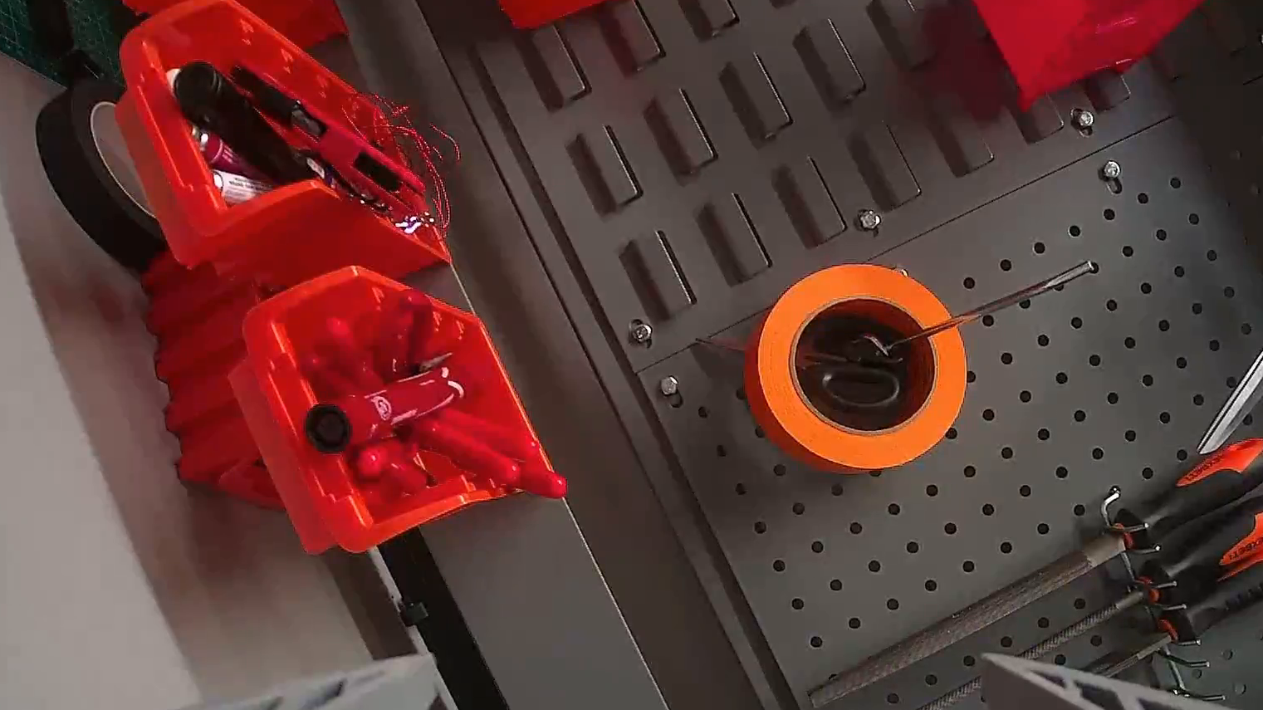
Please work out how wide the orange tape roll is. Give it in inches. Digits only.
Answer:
4.9
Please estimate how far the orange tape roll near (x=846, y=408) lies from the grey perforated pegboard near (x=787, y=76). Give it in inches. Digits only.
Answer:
8.3
